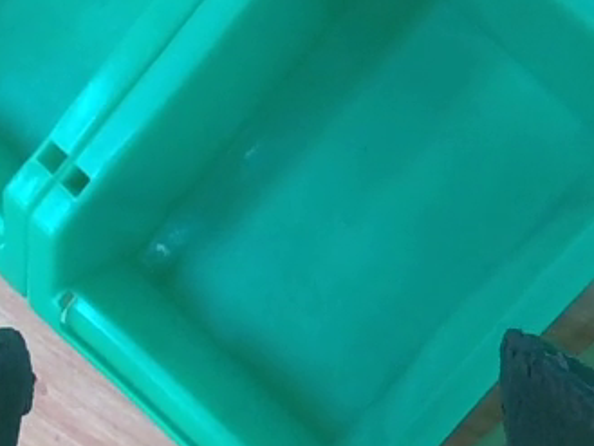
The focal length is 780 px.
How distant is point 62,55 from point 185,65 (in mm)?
108

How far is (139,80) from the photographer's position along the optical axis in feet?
0.672

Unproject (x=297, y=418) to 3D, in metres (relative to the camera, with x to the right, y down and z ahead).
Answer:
(0.000, 0.070, 0.275)

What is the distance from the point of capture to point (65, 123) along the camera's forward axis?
8.22 inches

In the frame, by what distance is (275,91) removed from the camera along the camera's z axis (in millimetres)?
276

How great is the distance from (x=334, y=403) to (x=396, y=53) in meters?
0.124

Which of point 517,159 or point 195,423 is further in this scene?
point 517,159

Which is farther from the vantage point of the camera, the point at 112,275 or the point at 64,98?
the point at 64,98

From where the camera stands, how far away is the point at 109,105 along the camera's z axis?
0.677 feet

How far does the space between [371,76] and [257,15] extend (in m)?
0.071

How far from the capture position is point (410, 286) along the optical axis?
26.9 centimetres

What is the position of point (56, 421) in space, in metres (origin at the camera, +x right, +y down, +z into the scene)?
(-0.093, 0.077, 0.294)

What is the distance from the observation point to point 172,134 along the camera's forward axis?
225 millimetres

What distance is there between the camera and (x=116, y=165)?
0.207 metres

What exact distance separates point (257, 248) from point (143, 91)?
0.090 meters

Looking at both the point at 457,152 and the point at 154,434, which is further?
the point at 154,434

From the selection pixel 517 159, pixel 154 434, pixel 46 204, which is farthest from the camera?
pixel 154 434

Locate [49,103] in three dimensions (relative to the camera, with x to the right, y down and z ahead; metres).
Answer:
(-0.093, -0.045, 0.292)

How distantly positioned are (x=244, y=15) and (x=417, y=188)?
0.314 ft

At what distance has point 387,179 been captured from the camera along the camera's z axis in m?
0.270

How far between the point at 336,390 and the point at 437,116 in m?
0.102

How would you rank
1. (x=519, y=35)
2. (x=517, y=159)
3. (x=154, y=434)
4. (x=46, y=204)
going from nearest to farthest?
(x=46, y=204)
(x=519, y=35)
(x=517, y=159)
(x=154, y=434)

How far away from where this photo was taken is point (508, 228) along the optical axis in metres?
0.263
